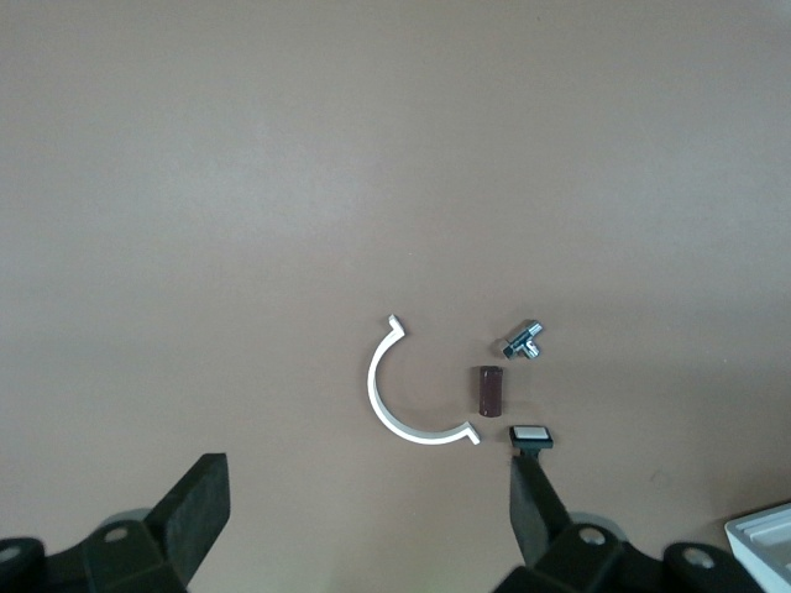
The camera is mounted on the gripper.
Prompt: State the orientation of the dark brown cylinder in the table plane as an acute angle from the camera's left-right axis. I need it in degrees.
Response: around 89°

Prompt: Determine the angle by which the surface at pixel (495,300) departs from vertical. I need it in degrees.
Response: around 90°

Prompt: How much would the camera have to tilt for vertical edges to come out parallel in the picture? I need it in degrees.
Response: around 82°

